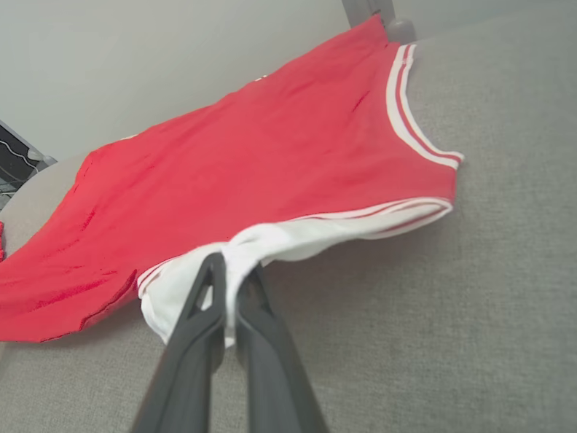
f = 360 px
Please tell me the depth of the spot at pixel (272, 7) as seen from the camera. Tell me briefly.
Close to 56.8 cm.
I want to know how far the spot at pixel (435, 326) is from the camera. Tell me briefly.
18.5 cm from the camera.
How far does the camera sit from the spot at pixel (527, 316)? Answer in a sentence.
I'd estimate 17.7 cm.
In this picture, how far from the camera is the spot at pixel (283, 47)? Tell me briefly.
62.3 cm.
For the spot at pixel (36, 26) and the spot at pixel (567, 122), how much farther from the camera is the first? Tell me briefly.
Around 38.7 cm, I think.
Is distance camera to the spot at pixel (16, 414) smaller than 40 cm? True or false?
True.
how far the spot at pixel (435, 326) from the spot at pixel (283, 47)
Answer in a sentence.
I get 56.5 cm.
